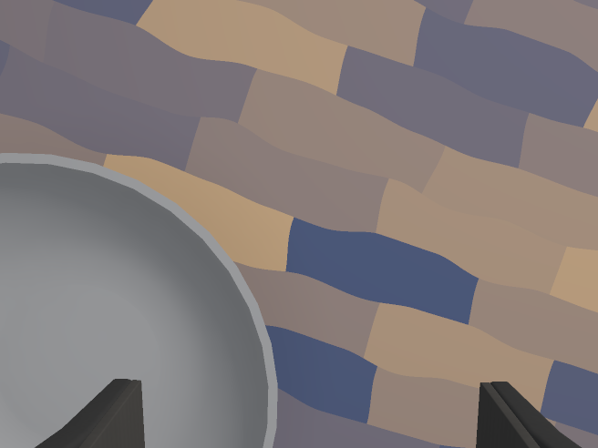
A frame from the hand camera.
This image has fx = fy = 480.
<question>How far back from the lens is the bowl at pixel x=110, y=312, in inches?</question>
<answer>The bowl at pixel x=110, y=312 sits about 7in away.</answer>
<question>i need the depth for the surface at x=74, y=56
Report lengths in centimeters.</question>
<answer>That's 19cm.</answer>
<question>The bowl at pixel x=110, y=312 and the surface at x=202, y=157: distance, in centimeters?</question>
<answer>It comes to 7cm.</answer>
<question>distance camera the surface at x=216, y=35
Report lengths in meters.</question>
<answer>0.19m, roughly.</answer>
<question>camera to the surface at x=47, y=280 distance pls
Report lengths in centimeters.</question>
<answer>Around 18cm.</answer>
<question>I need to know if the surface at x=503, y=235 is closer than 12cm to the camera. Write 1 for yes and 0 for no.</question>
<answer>0</answer>
